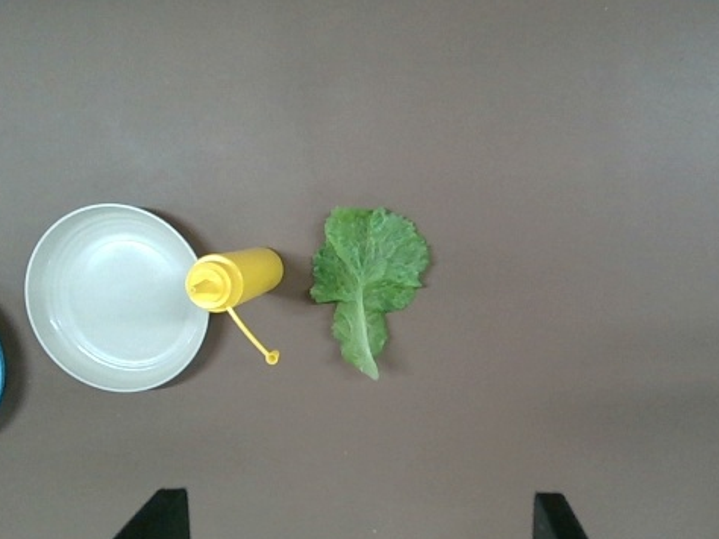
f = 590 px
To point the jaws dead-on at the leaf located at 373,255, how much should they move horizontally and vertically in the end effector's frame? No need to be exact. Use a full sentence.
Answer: It's 2 cm left and 5 cm up in the gripper's frame.
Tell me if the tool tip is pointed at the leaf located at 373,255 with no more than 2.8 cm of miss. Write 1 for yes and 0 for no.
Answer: 0
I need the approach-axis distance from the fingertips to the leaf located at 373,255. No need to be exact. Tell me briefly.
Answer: Approx. 44 cm.
